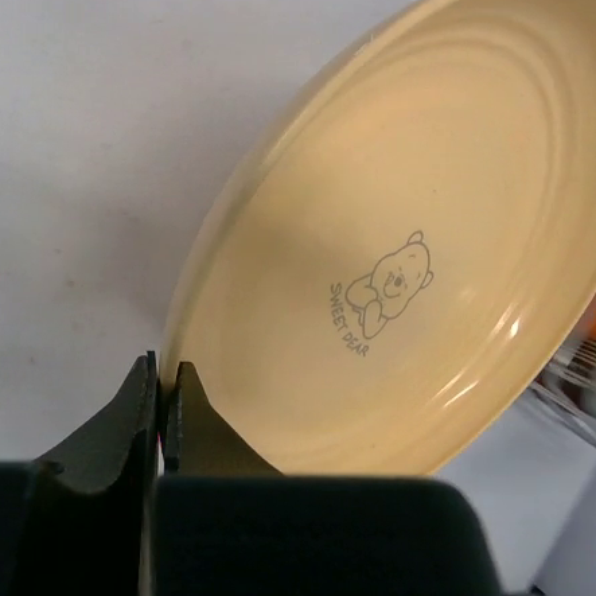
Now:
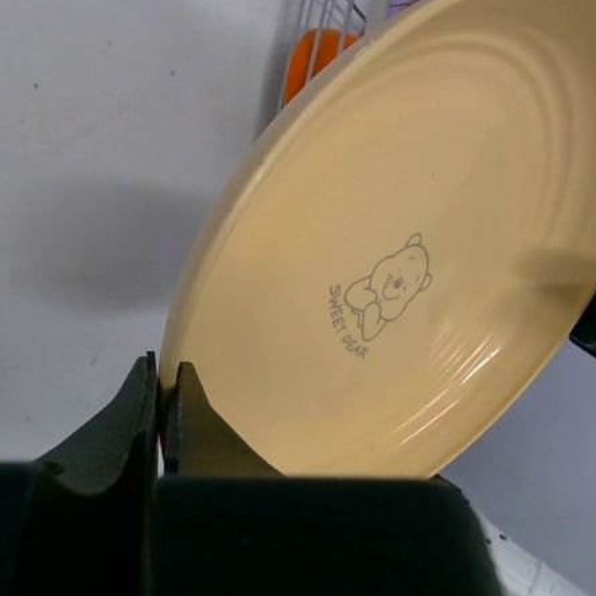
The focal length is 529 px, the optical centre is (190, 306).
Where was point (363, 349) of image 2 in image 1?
moved
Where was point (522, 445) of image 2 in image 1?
out of view
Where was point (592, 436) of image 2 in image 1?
out of view
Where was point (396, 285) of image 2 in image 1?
moved
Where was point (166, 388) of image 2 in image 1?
on the gripper
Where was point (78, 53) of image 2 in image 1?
hidden
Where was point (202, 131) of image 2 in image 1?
hidden
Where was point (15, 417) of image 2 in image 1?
hidden
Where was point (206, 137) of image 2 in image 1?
hidden
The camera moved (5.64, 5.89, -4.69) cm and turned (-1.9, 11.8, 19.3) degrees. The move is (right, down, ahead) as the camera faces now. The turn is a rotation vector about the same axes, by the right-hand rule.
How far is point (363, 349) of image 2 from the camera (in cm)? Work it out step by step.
Same point in image 1: it moved, so can't triangulate
Depth by eye ≈ 20.0 cm
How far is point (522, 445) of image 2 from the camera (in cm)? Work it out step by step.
Same point in image 1: out of view, so can't triangulate
Depth by eye ≈ 70.5 cm
